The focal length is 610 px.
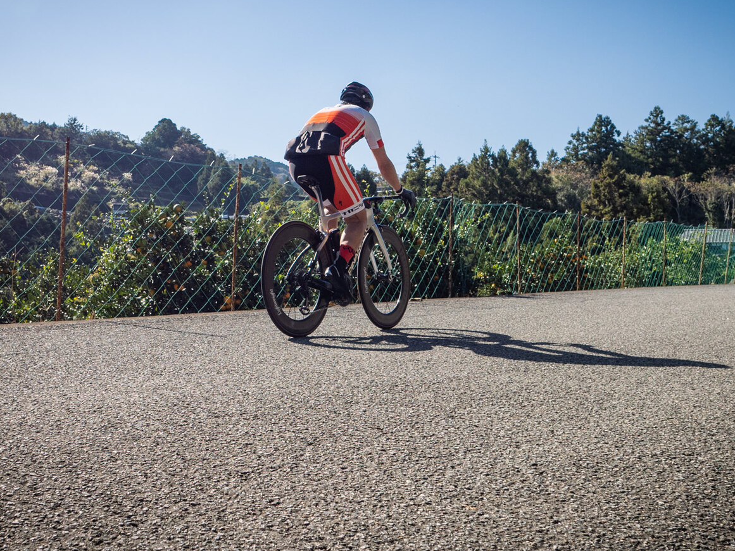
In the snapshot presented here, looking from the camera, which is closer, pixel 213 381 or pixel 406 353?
pixel 213 381

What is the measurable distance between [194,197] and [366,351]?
312 cm

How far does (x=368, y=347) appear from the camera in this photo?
3.77 meters

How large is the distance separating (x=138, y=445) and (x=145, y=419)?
282 millimetres

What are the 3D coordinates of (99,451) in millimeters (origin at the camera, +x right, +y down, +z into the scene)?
(-822, 541, 1890)

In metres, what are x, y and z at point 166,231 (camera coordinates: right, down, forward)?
(-1.96, -0.43, 5.97)

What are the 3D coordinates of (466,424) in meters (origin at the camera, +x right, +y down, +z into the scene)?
(0.36, 0.54, 2.20)

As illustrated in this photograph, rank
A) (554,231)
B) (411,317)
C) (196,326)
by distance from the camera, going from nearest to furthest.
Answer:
(196,326) < (411,317) < (554,231)

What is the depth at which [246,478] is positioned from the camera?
1.69m

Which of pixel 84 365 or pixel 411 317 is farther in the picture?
pixel 411 317

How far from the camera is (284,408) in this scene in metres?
2.39

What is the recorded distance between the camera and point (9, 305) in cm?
523

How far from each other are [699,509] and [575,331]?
10.7 feet

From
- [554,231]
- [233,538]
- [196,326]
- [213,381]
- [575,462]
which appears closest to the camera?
[233,538]

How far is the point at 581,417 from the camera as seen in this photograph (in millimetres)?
2311

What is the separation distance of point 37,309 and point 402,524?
16.0ft

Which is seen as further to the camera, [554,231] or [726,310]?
[554,231]

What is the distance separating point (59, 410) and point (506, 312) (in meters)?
4.37

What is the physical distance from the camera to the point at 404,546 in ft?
4.40

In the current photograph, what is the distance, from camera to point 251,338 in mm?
4044

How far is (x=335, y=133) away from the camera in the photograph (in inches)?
153

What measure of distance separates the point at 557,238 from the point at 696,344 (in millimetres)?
6590

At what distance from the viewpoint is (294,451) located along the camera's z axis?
191 centimetres
